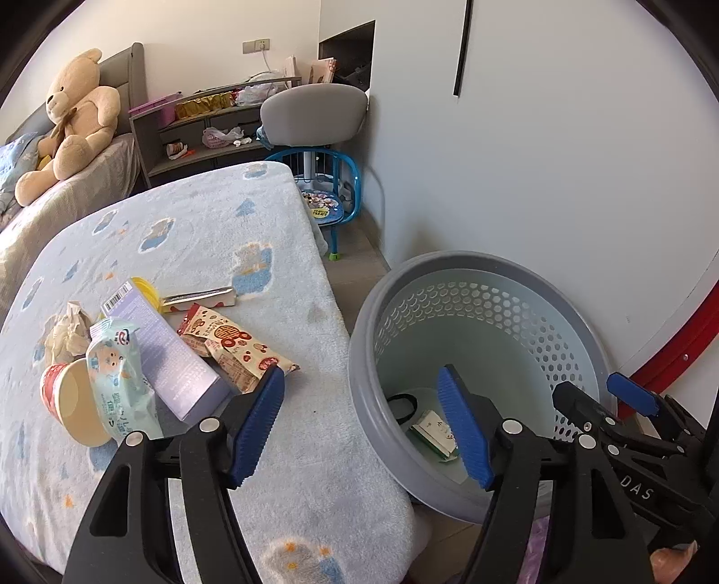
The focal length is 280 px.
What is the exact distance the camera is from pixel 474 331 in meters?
0.343

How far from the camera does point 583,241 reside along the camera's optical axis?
0.875 ft

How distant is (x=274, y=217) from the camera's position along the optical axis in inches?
13.63

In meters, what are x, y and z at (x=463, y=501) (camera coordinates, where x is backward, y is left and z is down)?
(-0.121, -0.058, 0.111)

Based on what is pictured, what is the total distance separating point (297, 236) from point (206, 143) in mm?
1187

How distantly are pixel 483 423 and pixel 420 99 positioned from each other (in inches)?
27.39

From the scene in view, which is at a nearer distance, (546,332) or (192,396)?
(192,396)

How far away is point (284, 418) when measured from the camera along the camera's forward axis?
18.1 centimetres

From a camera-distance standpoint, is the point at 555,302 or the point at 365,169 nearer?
the point at 555,302

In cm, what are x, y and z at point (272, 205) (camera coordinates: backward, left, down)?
(-37.0, 12.9, -14.8)

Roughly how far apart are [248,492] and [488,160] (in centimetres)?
54.4

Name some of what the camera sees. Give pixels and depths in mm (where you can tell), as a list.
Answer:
- paper cup (68, 407)
- purple box (162, 351): 164 mm
- pale blue wipes pack (119, 382)
- crumpled tissue (68, 330)
- silver stick wrapper (200, 298): 232 mm
- red patterned snack wrapper (229, 344): 184 mm

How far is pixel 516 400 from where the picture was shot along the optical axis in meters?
0.320

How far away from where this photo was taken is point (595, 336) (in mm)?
215

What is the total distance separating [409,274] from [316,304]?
9.0 cm

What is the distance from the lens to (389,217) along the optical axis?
85.6cm

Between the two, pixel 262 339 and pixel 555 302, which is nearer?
pixel 262 339

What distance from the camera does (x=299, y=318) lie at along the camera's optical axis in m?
0.240
